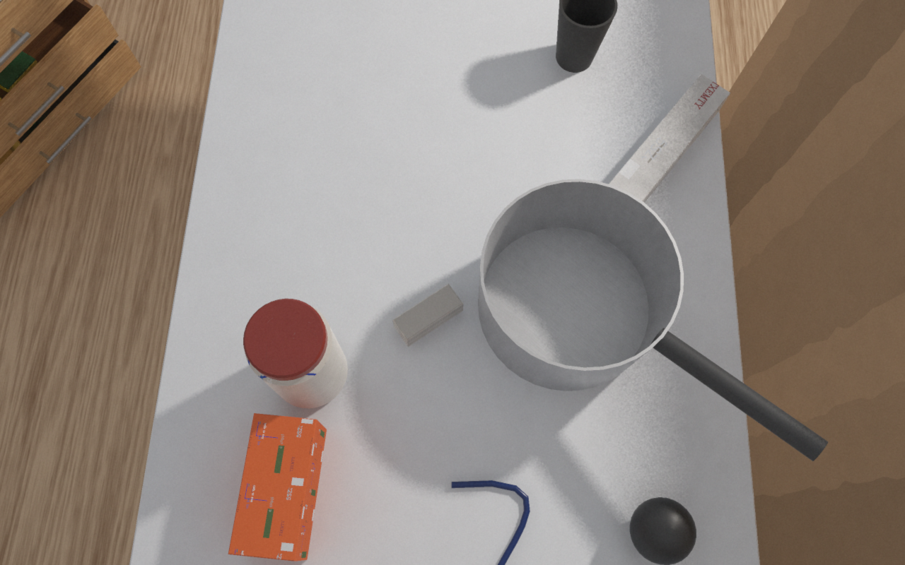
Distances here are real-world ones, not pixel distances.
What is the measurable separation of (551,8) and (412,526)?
664 millimetres

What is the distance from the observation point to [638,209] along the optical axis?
0.778 m

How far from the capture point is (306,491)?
2.365 feet

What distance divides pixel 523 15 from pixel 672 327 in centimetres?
44.6

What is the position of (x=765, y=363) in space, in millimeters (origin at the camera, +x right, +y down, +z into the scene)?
(591, 153, 1430)

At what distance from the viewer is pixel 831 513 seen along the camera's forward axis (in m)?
1.163

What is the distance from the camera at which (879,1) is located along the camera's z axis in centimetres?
108.5

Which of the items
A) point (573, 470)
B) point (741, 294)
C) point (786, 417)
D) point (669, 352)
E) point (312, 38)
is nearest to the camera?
point (786, 417)

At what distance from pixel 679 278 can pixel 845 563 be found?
2.176 ft

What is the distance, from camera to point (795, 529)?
4.199ft

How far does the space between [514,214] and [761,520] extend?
0.962 meters

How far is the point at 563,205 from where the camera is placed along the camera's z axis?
0.825 meters

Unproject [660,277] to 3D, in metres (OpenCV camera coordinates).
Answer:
(0.221, -0.006, 0.803)

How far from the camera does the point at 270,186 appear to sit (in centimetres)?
89.6

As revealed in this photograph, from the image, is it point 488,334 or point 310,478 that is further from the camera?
point 488,334

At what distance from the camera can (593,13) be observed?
2.998 ft

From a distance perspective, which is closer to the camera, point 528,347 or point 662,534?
point 662,534
